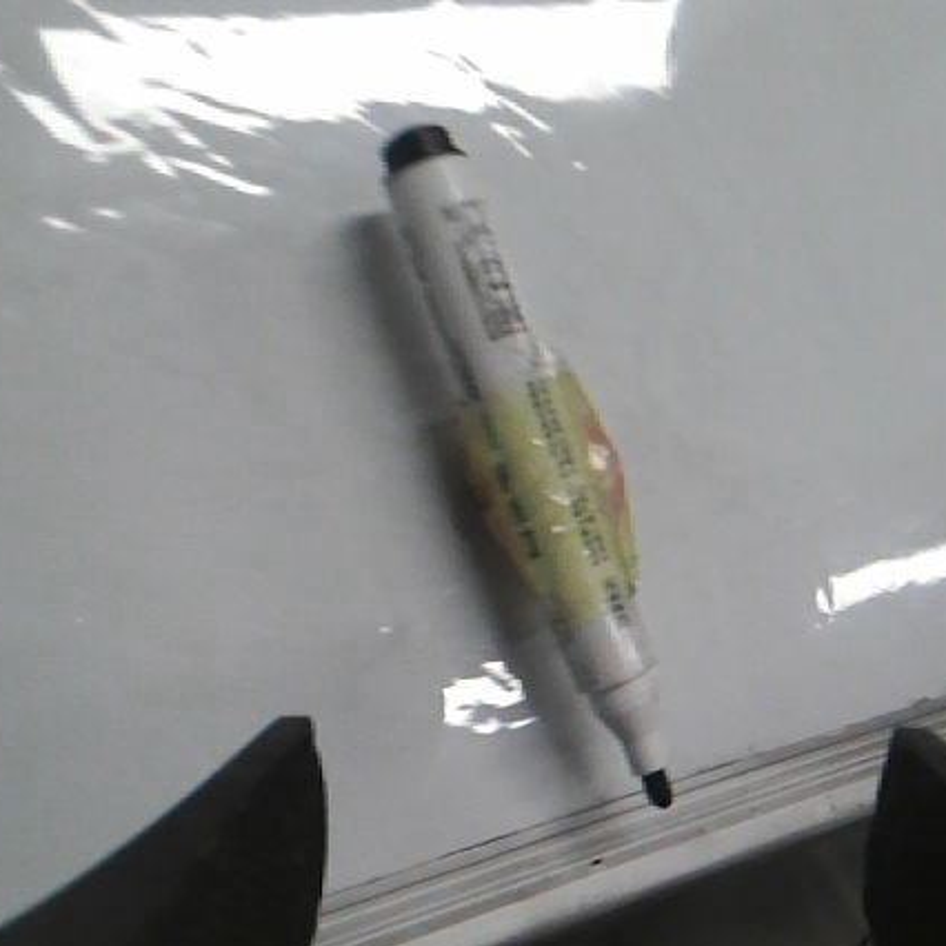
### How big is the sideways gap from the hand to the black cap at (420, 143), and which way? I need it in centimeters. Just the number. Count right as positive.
-3.1

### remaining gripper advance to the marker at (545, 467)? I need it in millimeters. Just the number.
83

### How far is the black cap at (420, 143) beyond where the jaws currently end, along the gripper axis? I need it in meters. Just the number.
0.104

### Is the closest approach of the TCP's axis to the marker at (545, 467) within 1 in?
Yes.

